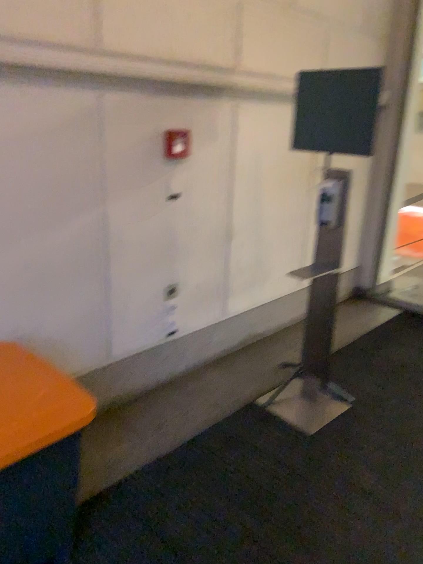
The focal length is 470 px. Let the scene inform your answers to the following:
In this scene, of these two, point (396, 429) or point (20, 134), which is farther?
point (396, 429)

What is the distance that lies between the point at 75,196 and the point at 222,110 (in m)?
1.07

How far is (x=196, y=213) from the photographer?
2.74 meters

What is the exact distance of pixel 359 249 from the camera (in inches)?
171

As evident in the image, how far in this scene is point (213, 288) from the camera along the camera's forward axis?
302 centimetres

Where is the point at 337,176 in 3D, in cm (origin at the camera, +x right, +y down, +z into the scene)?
(62, -49, 228)

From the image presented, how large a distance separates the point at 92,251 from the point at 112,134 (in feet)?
1.84

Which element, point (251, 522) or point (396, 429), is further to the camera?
point (396, 429)

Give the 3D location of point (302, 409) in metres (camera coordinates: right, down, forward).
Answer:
(0.53, 0.77, 2.70)

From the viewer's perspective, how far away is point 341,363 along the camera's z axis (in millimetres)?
3254

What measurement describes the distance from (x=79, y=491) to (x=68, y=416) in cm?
77

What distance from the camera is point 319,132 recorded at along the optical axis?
7.93 ft

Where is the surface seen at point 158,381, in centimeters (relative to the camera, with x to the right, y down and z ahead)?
(-32, 64, 286)

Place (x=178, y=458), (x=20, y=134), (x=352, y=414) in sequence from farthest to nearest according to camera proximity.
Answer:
(x=352, y=414) → (x=178, y=458) → (x=20, y=134)

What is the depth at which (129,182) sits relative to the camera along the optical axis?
2344 millimetres

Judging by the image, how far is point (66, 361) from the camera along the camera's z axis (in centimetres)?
232

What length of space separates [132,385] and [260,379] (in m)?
0.81

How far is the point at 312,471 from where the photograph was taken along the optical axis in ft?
7.31

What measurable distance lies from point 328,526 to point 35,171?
190 cm

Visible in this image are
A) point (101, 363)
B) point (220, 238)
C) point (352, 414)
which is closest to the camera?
point (101, 363)

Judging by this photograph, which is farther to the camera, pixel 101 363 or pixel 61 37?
pixel 101 363

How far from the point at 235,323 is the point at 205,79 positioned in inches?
63.4

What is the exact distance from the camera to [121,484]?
6.82ft
